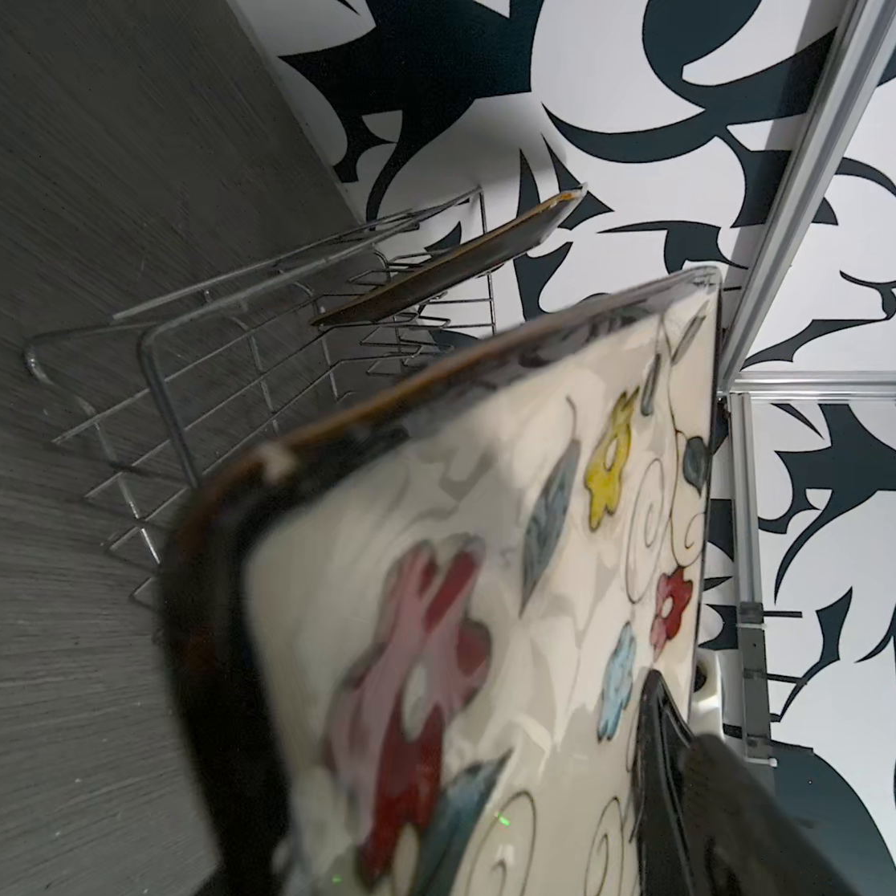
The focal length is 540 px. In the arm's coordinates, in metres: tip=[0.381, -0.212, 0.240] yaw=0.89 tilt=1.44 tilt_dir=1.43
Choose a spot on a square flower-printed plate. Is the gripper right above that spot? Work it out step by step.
Square flower-printed plate: at (377, 794)
Spot straight below the gripper: (501, 771)
Error right in the image ≈ -0.038 m
Error up in the image ≈ 0.014 m (measured parallel to the ground, though from here the point appears below the landing spot)
Image right, in the arm's axes = (cos(yaw), sin(yaw)) = (cos(0.89), sin(0.89)) = (0.629, 0.777)
Image up, in the arm's axes = (-sin(yaw), cos(yaw)) = (-0.777, 0.629)
Move = error right × image right + error up × image up = -0.038 × (0.629, 0.777) + 0.014 × (-0.777, 0.629) = (-0.035, -0.021) m
New position = tip + move = (0.381, -0.212) + (-0.035, -0.021) = (0.346, -0.233) m
Distance to move = √((-0.035)² + (-0.021)²) = 0.041 m
Lined up (within 0.02 m)? 0.041 ≥ 0.02, so no
